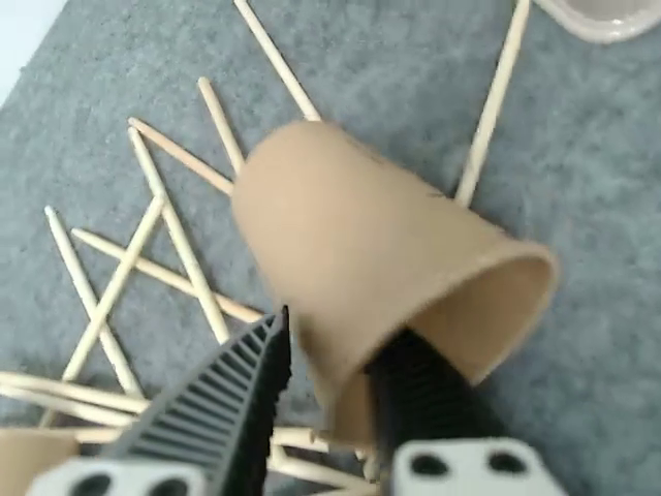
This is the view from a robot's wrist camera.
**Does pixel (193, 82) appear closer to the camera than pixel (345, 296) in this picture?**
nope

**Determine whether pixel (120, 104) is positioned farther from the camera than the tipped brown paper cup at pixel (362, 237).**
yep

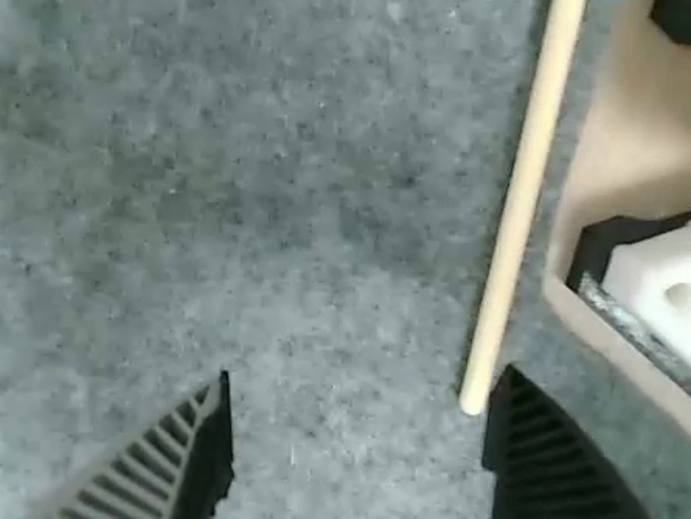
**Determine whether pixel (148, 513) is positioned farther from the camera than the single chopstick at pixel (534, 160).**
nope

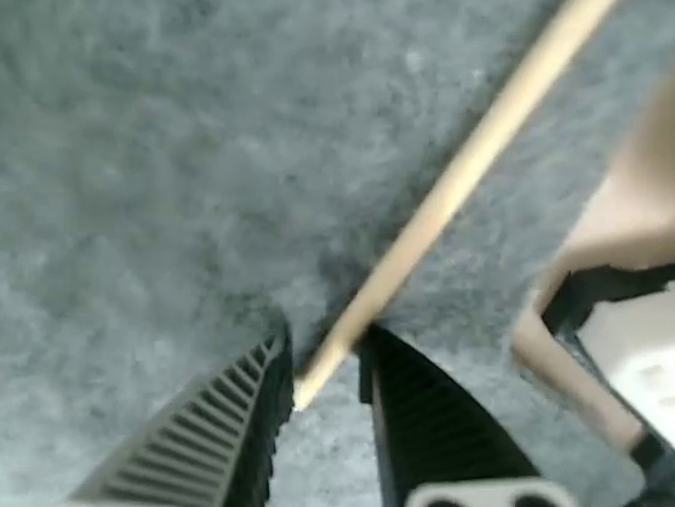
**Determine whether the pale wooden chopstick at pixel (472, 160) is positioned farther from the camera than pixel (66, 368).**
nope

